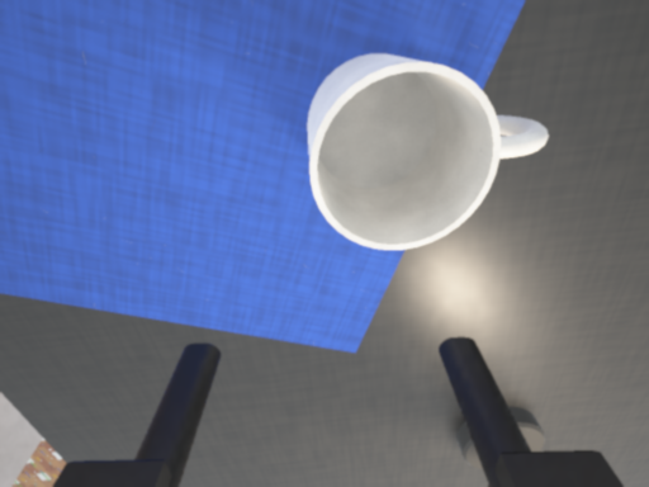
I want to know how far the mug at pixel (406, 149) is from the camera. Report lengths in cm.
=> Roughly 21.8 centimetres.
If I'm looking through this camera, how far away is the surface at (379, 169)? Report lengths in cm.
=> Roughly 22.4 centimetres.
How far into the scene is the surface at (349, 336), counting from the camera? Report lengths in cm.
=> Roughly 30.5 centimetres.
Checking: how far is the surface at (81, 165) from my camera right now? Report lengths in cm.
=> Roughly 21.6 centimetres.
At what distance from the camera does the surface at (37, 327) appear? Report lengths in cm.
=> Roughly 28.1 centimetres.
